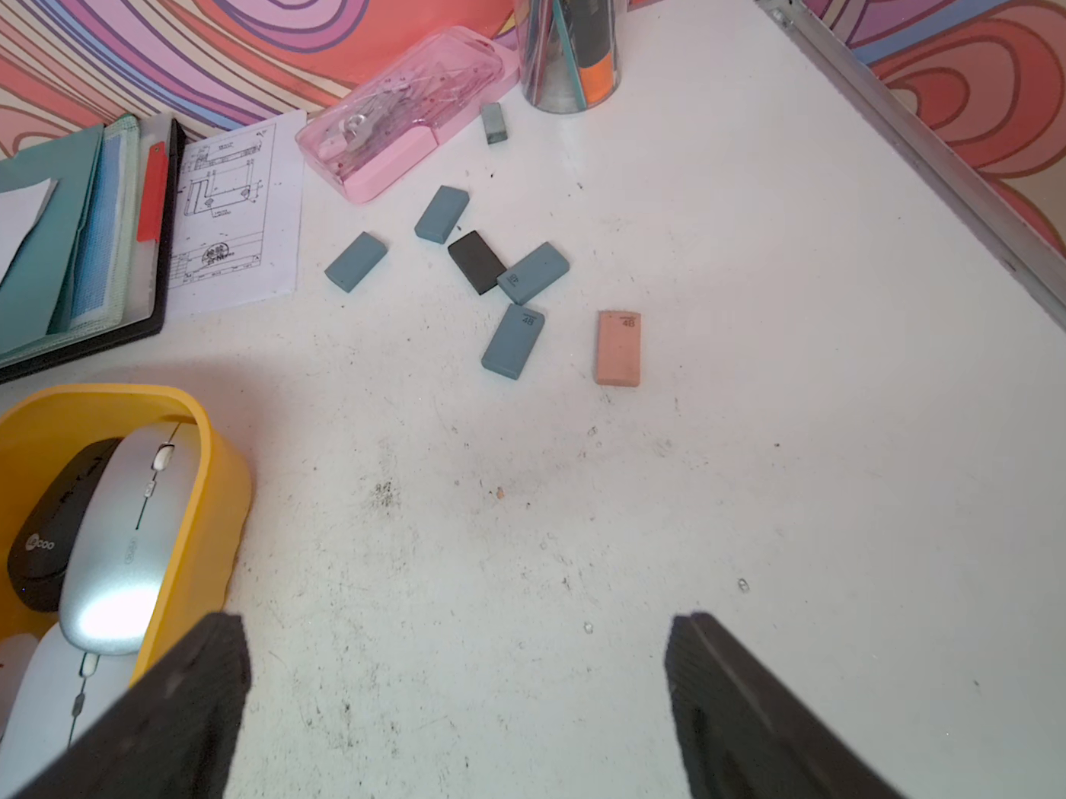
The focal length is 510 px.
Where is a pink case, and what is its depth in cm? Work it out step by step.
Pixel: (402, 113)
Edge pixels: (322, 175), (492, 42)
Size in the image = √((492 − 322)² + (175 − 42)²) = 216 px
True size ≈ 19.9 cm
Depth = focal length × true size / size in the image = 510 × 19.9 / 216 = 47.0 cm
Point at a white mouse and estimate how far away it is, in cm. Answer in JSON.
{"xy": [72, 684], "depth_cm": 24.9}
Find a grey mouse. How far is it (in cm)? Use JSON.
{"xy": [138, 503], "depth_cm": 27.1}
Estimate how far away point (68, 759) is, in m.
0.064
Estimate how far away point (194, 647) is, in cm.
8.2
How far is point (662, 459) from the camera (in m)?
0.295
